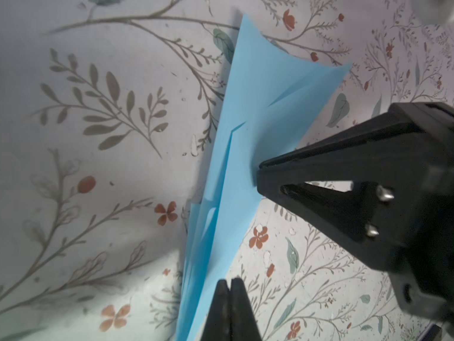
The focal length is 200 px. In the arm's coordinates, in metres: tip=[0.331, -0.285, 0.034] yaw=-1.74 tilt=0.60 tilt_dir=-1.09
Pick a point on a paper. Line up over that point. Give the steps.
Paper: at (281, 88)
Spot straight below the gripper: (205, 261)
Error right in the picture ≈ 0.057 m
Error up in the picture ≈ 0.102 m
Picture right, in the arm's axes = (cos(yaw), sin(yaw)) = (cos(-1.74), sin(-1.74)) = (-0.168, -0.986)
Picture up, in the arm's axes = (-sin(yaw), cos(yaw)) = (0.986, -0.168)
Move = error right × picture right + error up × picture up = 0.057 × (-0.168, -0.986) + 0.102 × (0.986, -0.168) = (0.091, -0.073) m
New position = tip + move = (0.331, -0.285) + (0.091, -0.073) = (0.422, -0.358) m
Distance to move = √(0.091² + (-0.073)²) = 0.117 m
Lined up to begin with (within 0.02 m)? 0.117 ≥ 0.02, so no
